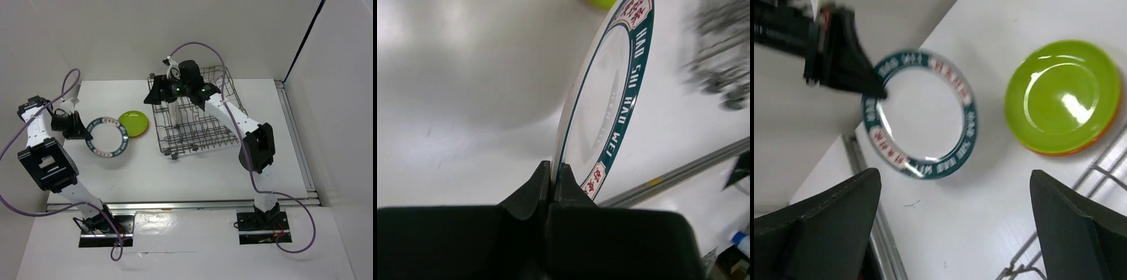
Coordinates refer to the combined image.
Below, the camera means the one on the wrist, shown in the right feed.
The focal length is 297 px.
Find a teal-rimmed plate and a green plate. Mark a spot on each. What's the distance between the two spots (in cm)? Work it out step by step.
Teal-rimmed plate: pixel (920, 113), depth ≈ 39.9 cm
Green plate: pixel (1064, 94), depth ≈ 38.8 cm
Difference in the image plane ≈ 19.3 cm
Depth difference = 39.9 − 38.8 = 1.1 cm
Distance = √(difference in the image plane² + depth difference²) = √(19.3² + 1.1²) = 19.3 cm
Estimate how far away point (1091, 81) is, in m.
0.369
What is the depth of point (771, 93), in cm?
57.0
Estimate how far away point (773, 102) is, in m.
0.586
